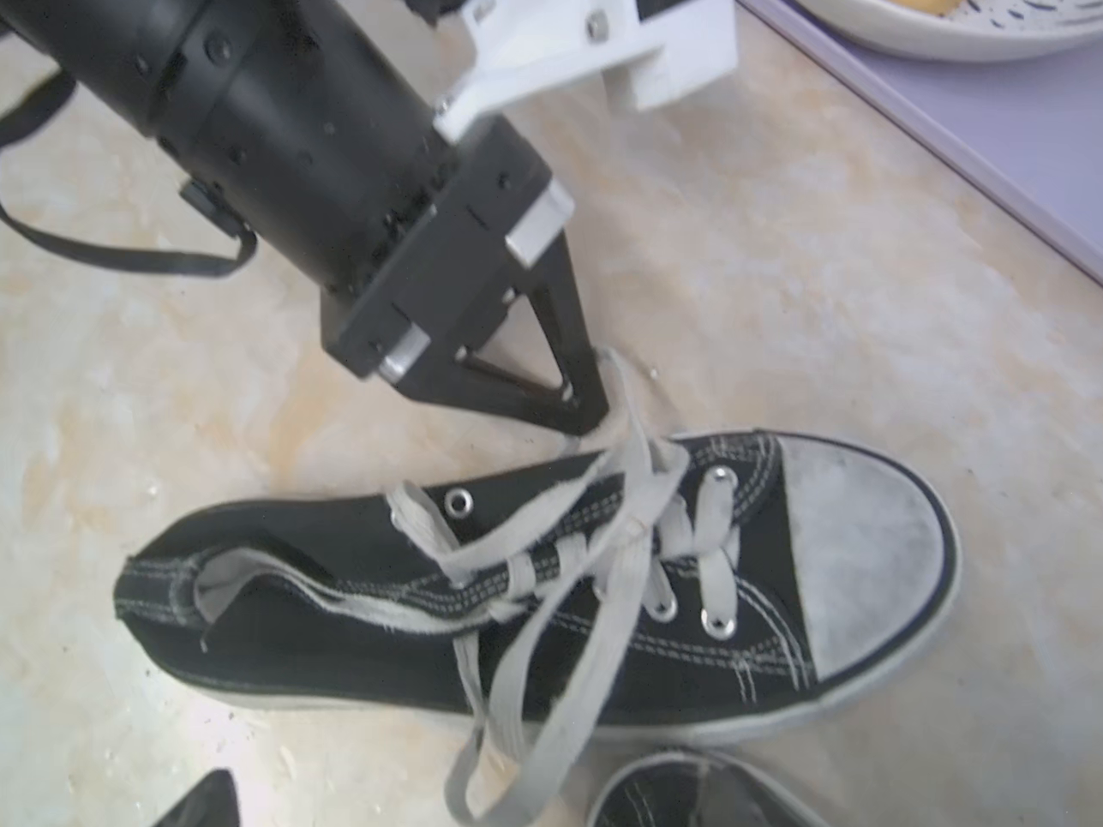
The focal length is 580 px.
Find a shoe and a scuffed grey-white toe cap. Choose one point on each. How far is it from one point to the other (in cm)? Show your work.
Shoe: pixel (759, 550), depth ≈ 17.8 cm
Scuffed grey-white toe cap: pixel (874, 539), depth ≈ 17.7 cm
Offset in the image plane ≈ 3.5 cm
Depth offset = 17.8 − 17.7 = 0.1 cm
Distance = √(offset in the image plane² + depth offset²) = √(3.5² + 0.1²) = 3.5 cm
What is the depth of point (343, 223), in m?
0.148
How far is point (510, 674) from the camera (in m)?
0.171
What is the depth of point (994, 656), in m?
0.188
